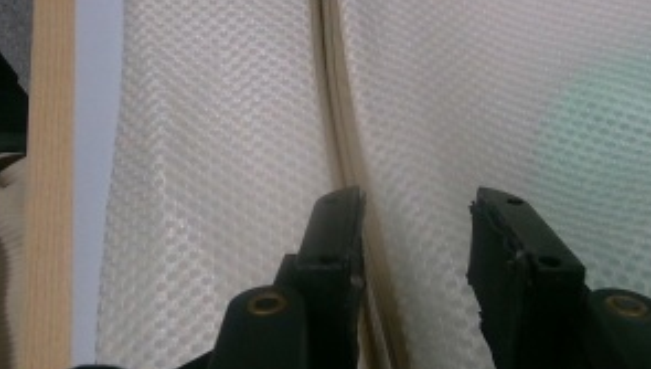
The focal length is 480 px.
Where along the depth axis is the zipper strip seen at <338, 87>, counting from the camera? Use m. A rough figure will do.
Approx. 0.18 m.
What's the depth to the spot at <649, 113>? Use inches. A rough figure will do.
Approx. 6 in.
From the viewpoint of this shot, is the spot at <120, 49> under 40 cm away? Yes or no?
Yes.
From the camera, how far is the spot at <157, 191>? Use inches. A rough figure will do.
Approx. 7 in.
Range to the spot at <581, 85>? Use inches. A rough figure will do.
Approx. 6 in.
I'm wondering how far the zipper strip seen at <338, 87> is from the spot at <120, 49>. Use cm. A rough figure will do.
Approx. 8 cm.
